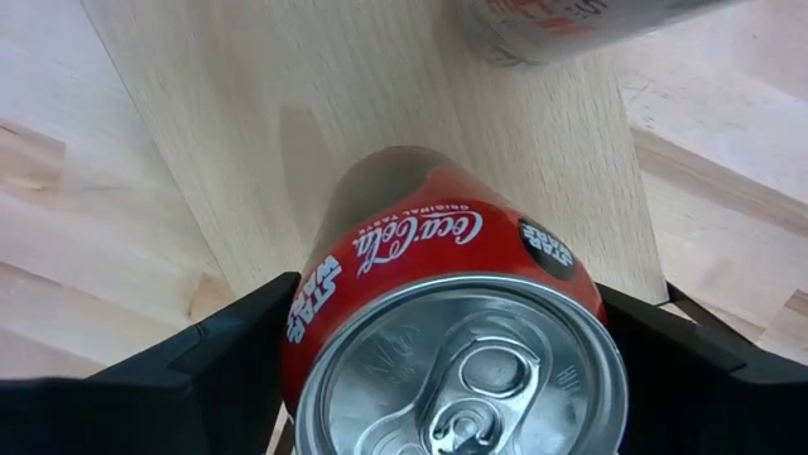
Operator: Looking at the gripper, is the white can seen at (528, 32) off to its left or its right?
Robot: Looks like right.
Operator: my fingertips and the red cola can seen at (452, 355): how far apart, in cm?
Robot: 4 centimetres away.
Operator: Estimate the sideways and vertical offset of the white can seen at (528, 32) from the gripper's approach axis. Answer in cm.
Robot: Move 2 centimetres right and 7 centimetres up.
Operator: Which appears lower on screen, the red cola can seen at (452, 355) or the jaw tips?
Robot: In the image, the red cola can seen at (452, 355) appears lower than the jaw tips.
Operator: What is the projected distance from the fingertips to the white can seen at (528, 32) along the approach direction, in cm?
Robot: 2 centimetres or so.
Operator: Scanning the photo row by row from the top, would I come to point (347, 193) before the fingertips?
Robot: Yes.
